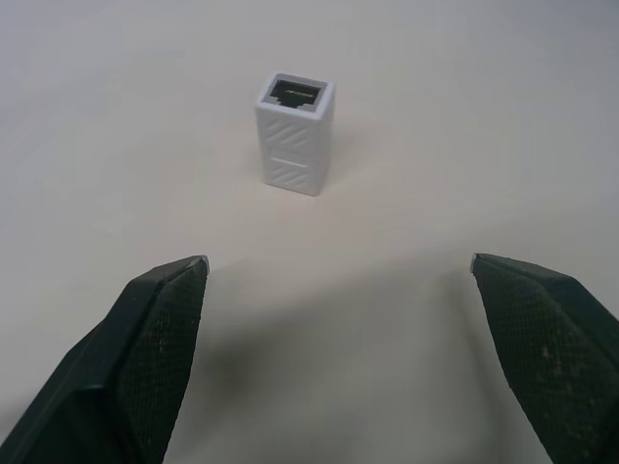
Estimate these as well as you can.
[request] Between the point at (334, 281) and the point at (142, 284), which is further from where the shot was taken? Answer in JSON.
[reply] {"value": "point at (334, 281)"}
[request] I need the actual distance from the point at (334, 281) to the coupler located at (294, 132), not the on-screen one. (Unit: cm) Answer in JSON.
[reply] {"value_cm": 4.4}
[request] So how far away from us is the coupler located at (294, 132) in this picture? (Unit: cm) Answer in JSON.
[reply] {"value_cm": 10.9}
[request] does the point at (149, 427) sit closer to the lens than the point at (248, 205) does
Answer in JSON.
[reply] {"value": true}
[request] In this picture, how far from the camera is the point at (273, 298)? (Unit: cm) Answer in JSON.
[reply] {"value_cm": 11.0}
